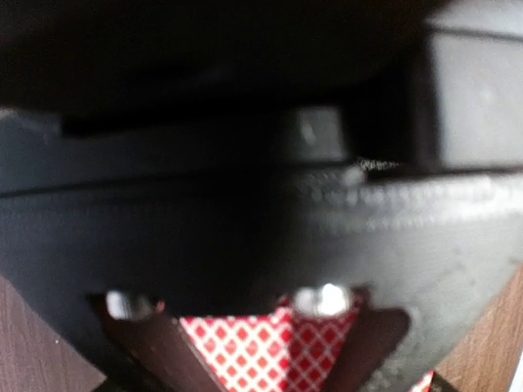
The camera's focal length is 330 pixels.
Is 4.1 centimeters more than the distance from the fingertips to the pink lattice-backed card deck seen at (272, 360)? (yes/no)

yes

